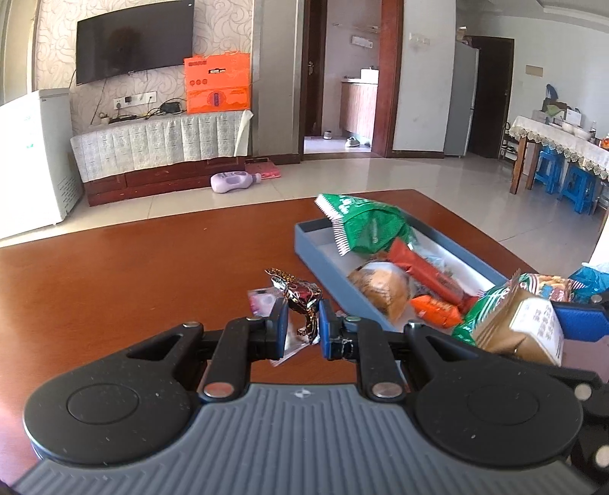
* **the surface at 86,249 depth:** 37 cm
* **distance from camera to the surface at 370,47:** 330 cm
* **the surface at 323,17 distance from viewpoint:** 287 cm
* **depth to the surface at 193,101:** 158 cm
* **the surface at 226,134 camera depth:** 173 cm
